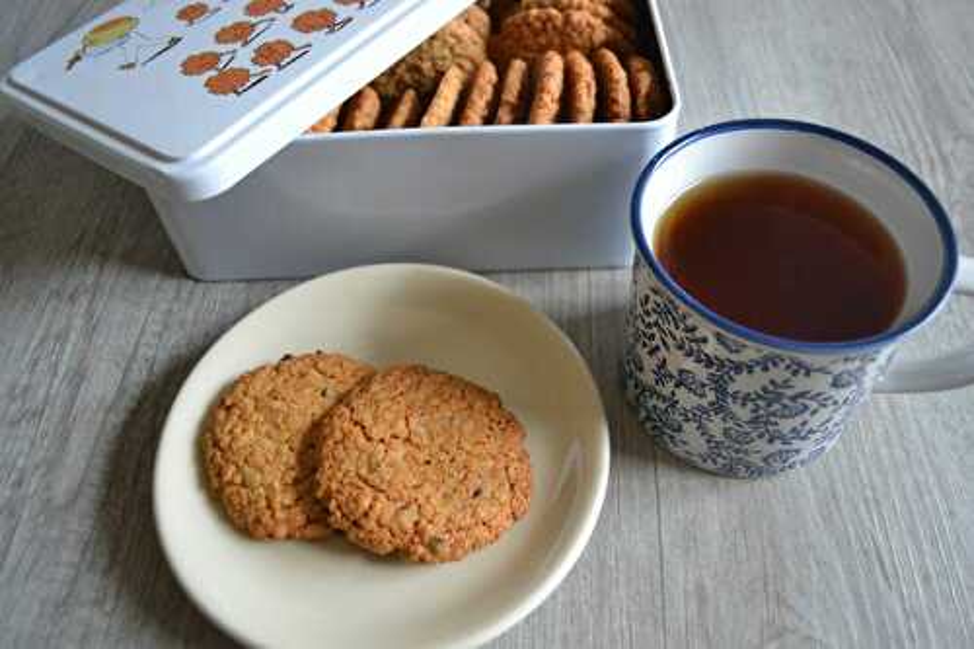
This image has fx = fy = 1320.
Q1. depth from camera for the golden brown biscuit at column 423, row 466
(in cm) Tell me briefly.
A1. About 38.2 centimetres.

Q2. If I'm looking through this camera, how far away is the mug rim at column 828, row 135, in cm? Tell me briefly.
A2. Around 38.4 centimetres.

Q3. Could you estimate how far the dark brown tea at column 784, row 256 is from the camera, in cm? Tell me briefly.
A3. 38.2 centimetres or so.

